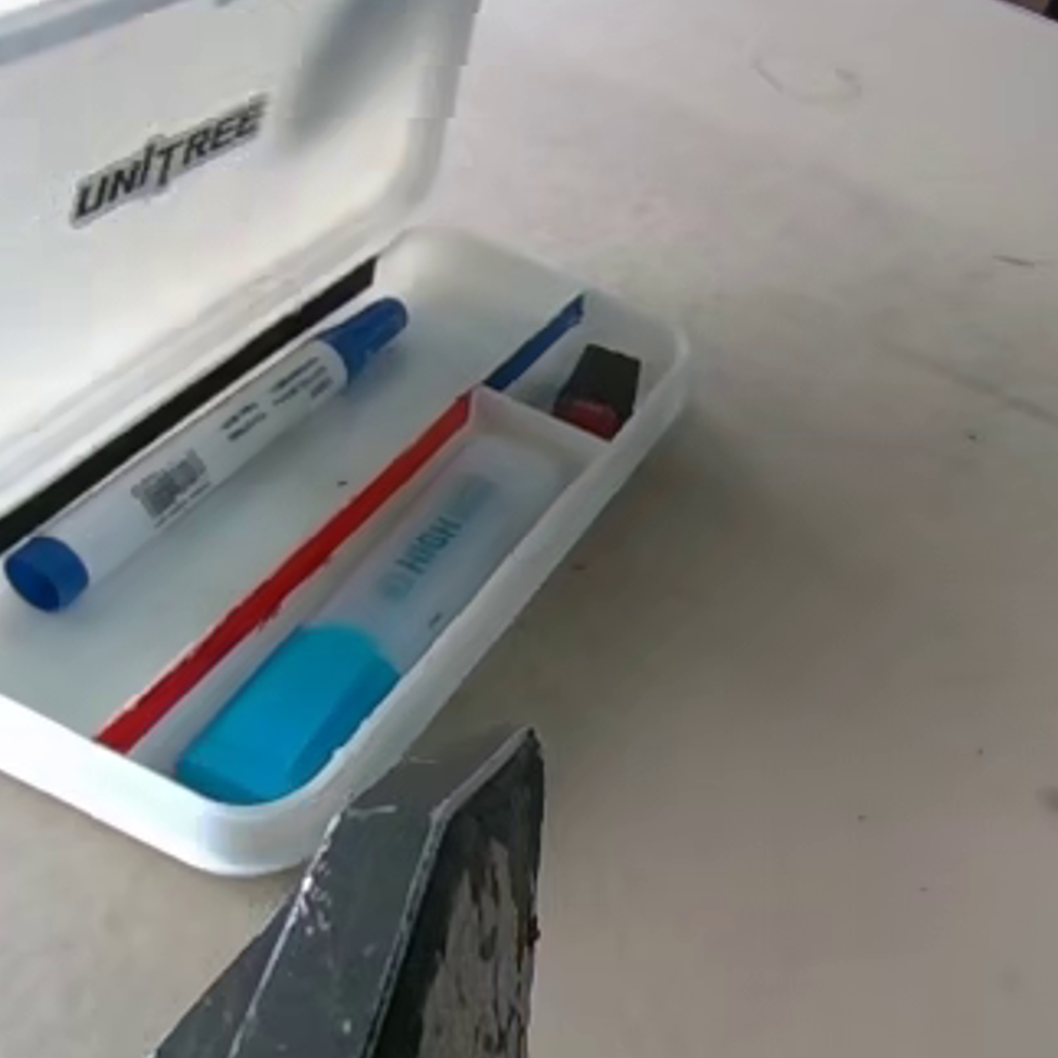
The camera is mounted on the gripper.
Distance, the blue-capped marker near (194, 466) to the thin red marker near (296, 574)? ~0.032 metres
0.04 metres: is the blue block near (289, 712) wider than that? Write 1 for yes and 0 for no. 0
